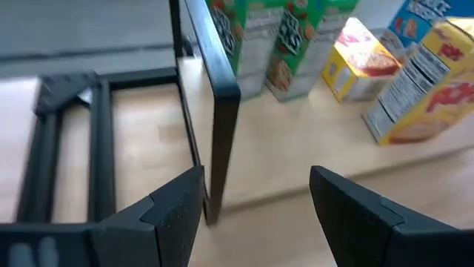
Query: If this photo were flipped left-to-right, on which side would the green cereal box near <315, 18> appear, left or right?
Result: Left.
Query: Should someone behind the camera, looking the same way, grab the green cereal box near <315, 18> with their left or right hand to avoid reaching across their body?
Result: Right.
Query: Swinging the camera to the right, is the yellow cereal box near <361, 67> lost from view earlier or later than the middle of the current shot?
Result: Later.
